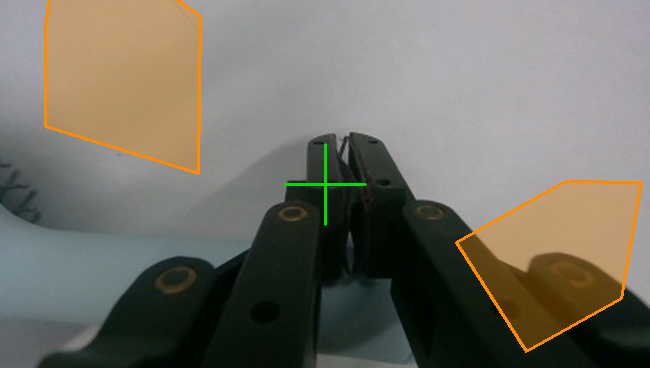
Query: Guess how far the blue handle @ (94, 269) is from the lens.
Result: Approx. 7.9 cm.
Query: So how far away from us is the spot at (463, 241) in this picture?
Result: Approx. 6.4 cm.
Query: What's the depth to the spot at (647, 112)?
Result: Approx. 12.1 cm.
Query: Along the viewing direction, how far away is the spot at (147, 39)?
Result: Approx. 10.5 cm.
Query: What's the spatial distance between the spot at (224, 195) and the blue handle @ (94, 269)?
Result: Approx. 3.9 cm.
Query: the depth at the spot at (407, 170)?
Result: Approx. 11.1 cm.
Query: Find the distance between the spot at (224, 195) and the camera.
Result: Approx. 10.5 cm.
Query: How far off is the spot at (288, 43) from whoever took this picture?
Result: Approx. 10.9 cm.
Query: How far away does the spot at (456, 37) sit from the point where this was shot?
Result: Approx. 11.5 cm.
